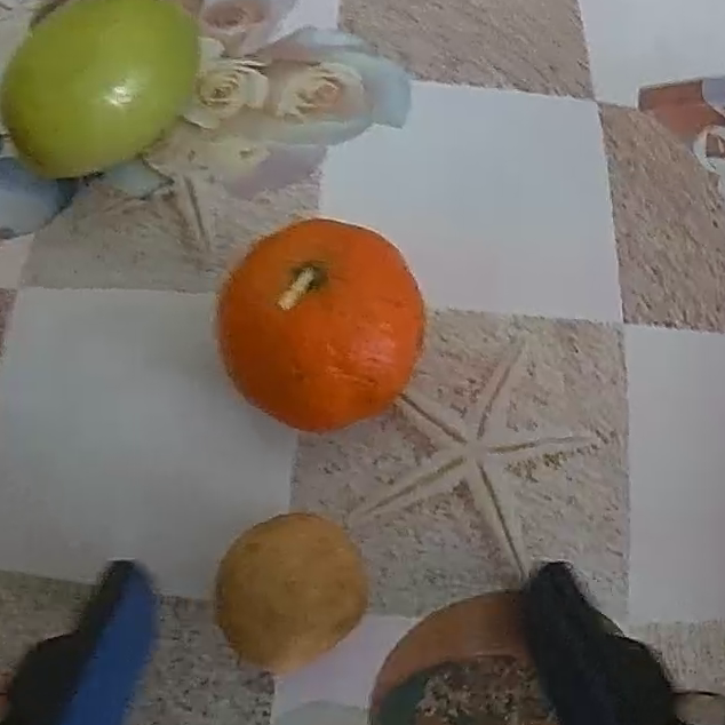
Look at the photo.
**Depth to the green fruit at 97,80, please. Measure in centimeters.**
around 12.8 cm

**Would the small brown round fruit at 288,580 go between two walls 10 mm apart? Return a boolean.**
false

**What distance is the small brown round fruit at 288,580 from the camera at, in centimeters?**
around 10.7 cm

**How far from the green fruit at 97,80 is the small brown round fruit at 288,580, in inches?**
around 4.1 in

